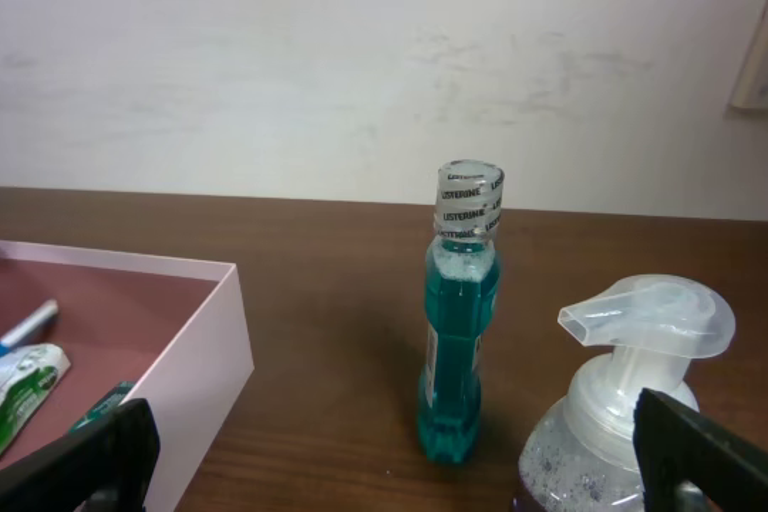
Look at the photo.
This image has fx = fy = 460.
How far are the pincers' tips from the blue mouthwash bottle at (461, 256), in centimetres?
13.3cm
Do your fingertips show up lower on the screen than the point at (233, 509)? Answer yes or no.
No
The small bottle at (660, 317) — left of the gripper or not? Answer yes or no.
No
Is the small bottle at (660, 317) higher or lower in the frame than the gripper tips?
Higher
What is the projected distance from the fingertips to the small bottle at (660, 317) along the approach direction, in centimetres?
4.6cm
